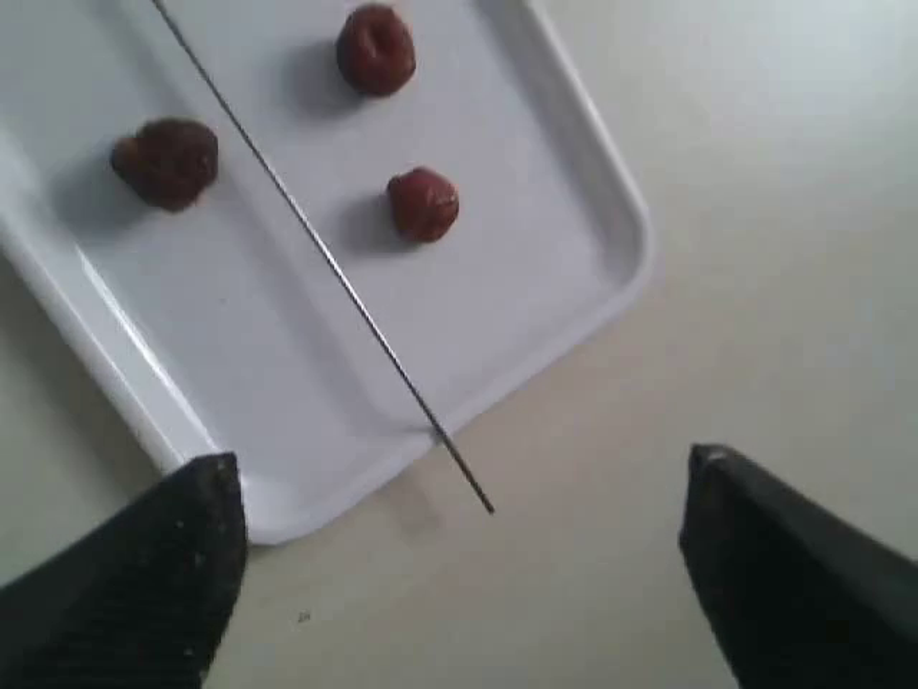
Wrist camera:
- lateral correction for the tray at pixel <218, 330>: left
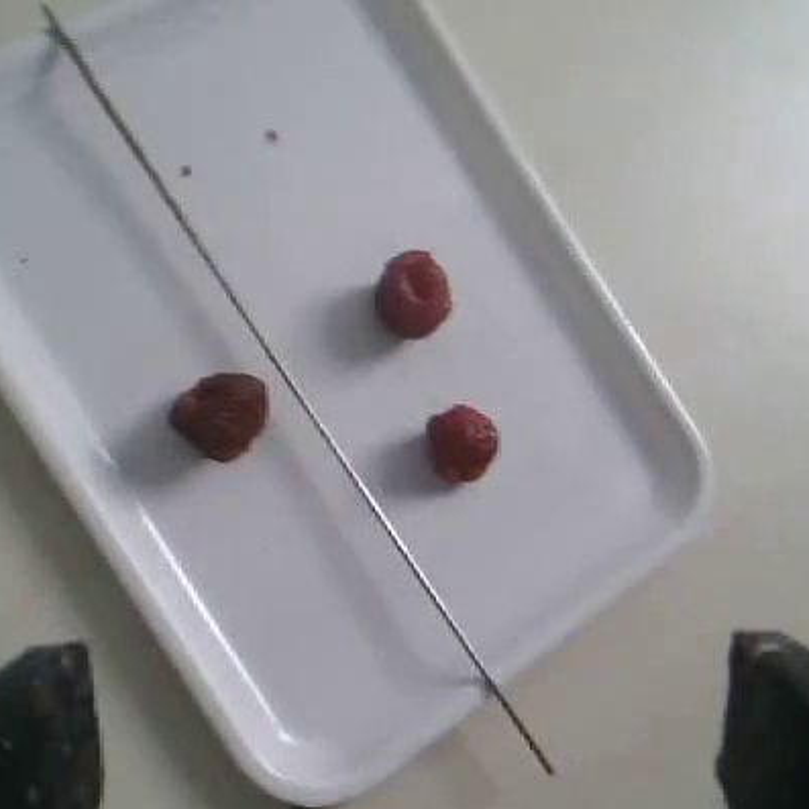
- lateral correction for the tray at pixel <325, 137>: left
